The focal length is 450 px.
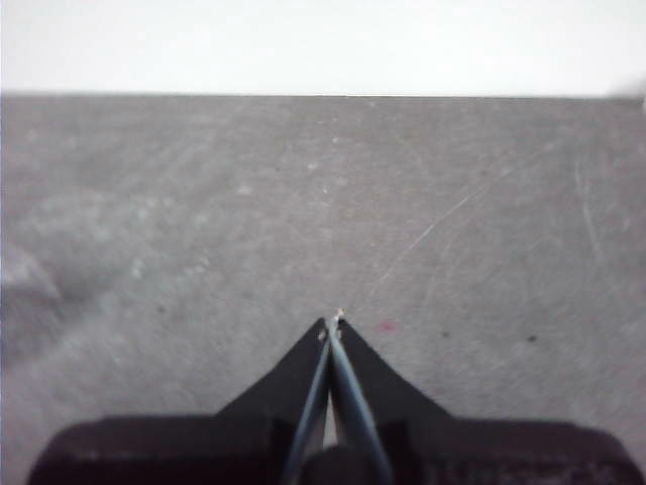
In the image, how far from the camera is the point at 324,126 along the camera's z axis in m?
0.62

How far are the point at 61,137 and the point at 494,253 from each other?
0.57 m

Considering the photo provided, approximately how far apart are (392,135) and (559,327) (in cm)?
35.3

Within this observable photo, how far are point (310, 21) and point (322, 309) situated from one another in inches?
20.45

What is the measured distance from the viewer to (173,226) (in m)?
0.41

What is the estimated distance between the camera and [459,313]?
0.30m

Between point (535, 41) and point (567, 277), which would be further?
point (535, 41)

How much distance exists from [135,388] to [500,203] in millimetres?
336

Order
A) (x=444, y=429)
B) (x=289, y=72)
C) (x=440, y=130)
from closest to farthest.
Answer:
(x=444, y=429) < (x=440, y=130) < (x=289, y=72)

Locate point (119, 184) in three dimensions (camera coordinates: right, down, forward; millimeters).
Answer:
(-226, -60, 488)

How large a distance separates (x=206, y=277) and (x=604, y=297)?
28.5cm

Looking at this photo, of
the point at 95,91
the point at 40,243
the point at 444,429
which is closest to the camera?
the point at 444,429

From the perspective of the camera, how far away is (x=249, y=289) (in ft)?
1.10

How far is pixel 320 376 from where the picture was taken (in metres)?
0.11

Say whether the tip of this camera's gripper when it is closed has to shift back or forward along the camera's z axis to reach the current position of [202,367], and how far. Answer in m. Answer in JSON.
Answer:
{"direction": "forward", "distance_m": 0.142}

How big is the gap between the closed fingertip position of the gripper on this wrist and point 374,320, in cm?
17.4

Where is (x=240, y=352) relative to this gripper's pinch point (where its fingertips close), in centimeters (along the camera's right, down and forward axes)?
(-5.6, 4.3, 15.1)

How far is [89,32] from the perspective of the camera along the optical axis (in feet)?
2.37

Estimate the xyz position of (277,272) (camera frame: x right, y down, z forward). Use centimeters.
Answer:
(-4.2, 2.4, 35.1)

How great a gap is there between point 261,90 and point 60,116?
306 mm

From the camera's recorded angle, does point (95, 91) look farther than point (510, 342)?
Yes

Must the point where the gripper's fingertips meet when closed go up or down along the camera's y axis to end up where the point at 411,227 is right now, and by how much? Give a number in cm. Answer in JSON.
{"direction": "up", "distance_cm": 3.7}

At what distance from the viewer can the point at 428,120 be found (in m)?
0.62

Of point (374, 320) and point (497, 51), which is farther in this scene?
point (497, 51)

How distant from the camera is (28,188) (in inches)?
19.21

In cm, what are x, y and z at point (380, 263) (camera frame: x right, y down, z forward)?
(3.8, 1.7, 35.6)

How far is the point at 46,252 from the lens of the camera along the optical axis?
0.39 metres
